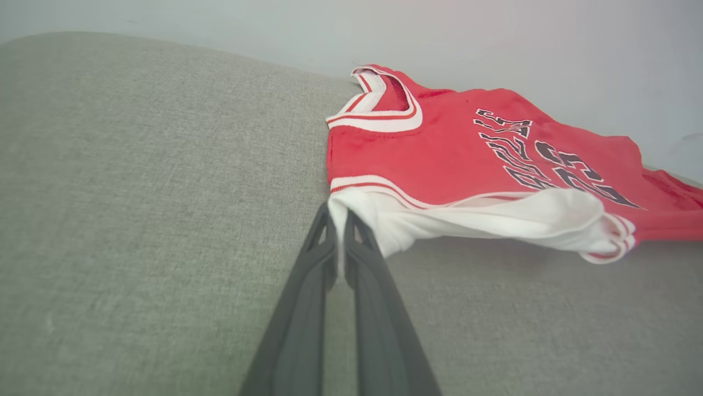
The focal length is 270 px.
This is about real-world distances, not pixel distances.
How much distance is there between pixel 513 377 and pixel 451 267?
6.1 cm

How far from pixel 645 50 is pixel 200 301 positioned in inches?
26.16

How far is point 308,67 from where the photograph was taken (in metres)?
0.434

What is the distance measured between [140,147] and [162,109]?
43 mm

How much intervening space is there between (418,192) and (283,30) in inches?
13.56

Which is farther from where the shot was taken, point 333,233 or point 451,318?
point 451,318

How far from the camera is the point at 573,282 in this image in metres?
0.179

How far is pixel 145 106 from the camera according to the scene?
192 millimetres

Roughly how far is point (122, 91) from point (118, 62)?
0.051m

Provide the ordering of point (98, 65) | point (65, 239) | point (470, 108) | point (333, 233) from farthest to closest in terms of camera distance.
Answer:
1. point (470, 108)
2. point (98, 65)
3. point (65, 239)
4. point (333, 233)

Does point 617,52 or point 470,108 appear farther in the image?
point 617,52

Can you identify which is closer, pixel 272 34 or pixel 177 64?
pixel 177 64

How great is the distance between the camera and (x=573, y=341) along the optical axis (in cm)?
15.1

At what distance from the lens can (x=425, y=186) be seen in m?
0.202

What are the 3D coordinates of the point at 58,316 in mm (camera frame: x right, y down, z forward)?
(-120, 52, 103)

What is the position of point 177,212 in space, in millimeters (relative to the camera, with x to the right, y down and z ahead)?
(-93, 13, 144)

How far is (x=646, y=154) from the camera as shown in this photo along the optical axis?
1.832ft

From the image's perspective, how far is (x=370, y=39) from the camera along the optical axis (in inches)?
15.83

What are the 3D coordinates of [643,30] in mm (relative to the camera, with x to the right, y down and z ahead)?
(446, -241, 376)

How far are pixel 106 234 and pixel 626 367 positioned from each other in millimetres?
298

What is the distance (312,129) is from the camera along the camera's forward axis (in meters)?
0.220

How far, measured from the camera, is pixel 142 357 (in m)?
0.103

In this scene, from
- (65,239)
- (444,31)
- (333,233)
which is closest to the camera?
(333,233)
